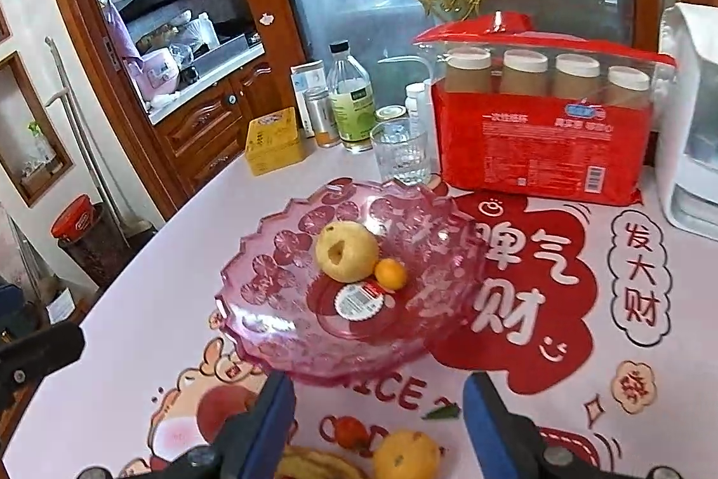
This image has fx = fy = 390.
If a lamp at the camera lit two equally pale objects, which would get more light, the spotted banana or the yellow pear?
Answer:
The spotted banana
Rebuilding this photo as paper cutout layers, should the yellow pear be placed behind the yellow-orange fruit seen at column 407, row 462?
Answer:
Yes
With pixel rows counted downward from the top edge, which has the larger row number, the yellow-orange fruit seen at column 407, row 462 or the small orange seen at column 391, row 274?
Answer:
The yellow-orange fruit
